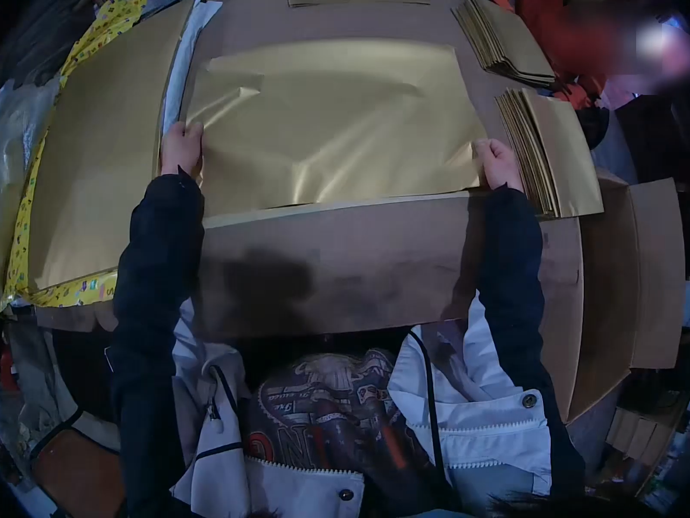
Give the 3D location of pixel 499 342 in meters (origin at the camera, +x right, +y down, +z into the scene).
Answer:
(0.181, 0.098, 0.261)

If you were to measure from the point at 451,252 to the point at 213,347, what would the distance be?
1.288 ft

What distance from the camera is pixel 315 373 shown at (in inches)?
10.61

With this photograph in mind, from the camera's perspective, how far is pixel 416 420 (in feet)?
0.598

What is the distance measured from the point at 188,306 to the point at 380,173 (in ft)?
1.025

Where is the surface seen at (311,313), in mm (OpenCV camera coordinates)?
(-48, 77, 368)

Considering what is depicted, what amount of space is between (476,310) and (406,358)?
12.1 centimetres

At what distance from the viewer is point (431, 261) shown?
14.92 inches

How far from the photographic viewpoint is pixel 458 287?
1.246ft

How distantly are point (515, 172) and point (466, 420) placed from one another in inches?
12.98

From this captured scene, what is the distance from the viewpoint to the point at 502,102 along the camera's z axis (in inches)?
15.16

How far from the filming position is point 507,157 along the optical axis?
1.047ft

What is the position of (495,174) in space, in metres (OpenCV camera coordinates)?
(0.219, -0.123, 0.328)

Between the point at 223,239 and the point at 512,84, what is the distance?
2.066 feet

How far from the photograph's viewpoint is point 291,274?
14.50 inches

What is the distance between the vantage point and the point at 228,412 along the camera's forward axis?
192mm

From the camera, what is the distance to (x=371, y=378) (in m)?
0.245

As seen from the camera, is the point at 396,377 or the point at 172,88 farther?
the point at 172,88

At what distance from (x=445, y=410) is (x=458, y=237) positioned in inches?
10.44
